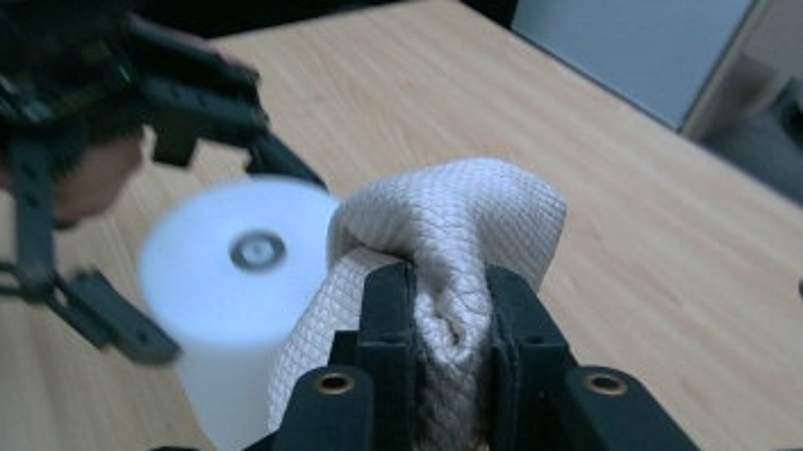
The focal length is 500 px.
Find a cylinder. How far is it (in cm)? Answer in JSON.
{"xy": [228, 304], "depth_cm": 16.1}
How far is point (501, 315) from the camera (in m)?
0.08
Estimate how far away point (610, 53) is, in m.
1.52
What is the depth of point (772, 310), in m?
0.34
